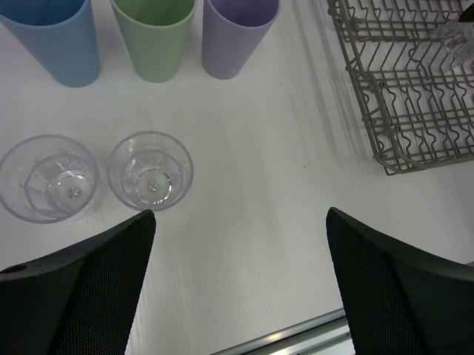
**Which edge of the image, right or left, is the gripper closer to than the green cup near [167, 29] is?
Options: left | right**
right

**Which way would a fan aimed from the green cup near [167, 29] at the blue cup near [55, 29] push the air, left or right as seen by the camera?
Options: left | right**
left

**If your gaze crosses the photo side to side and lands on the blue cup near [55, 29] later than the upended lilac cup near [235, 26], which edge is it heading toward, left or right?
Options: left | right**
left

